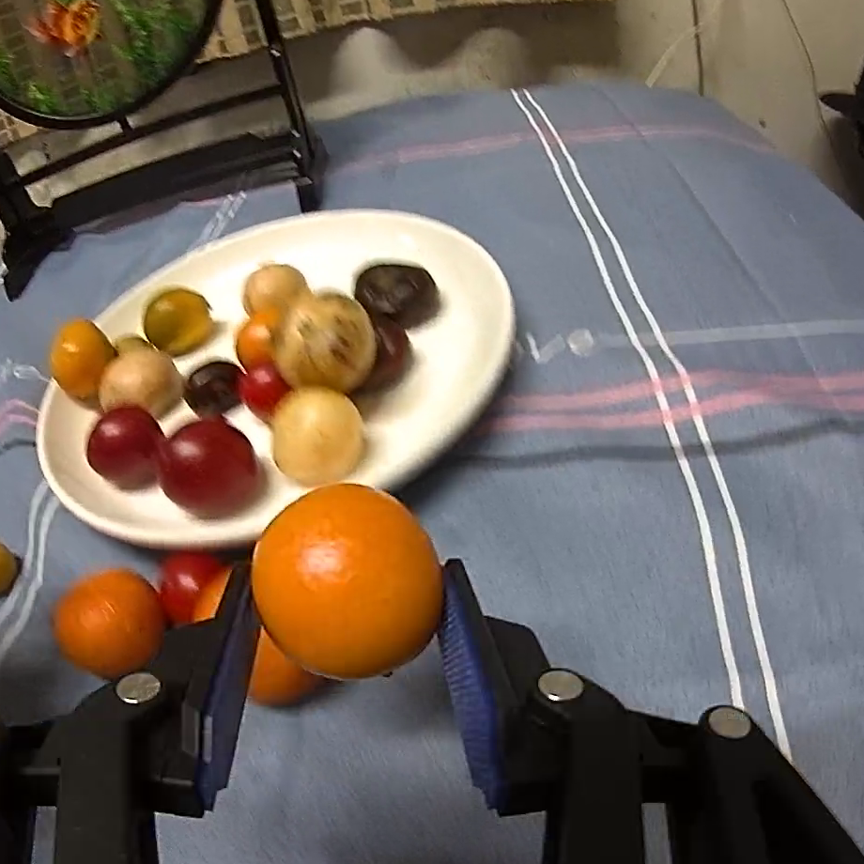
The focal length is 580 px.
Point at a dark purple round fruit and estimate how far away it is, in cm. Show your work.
Location: (127, 435)
Edges: (115, 484), (134, 405)
Size in the image = √((134 - 115)² + (484 - 405)²) = 81 px
True size ≈ 3.7 cm
Depth = focal length × true size / size in the image = 580 × 3.7 / 81 = 26.5 cm
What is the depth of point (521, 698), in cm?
7.4
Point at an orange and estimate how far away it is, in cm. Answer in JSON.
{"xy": [347, 575], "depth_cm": 10.0}
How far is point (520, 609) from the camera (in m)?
0.185
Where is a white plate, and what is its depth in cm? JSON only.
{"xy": [461, 350], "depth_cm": 27.2}
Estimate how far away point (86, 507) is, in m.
0.228
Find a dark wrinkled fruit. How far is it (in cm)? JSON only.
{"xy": [393, 291], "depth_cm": 29.4}
